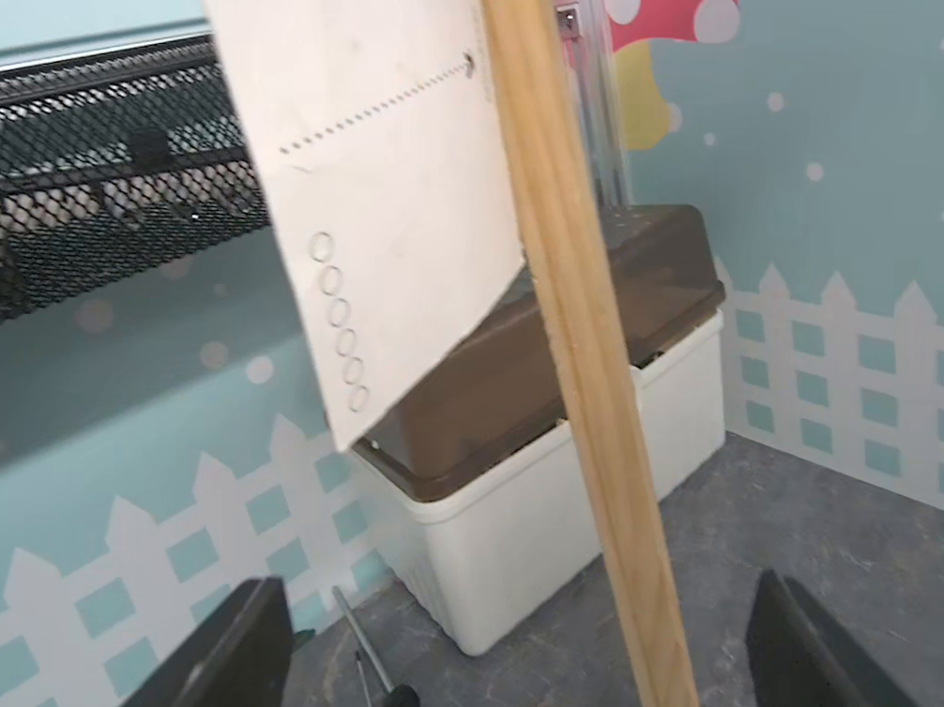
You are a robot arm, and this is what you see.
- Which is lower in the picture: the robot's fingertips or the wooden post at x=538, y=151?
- The robot's fingertips
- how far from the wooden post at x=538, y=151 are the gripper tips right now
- Approx. 0.149 meters
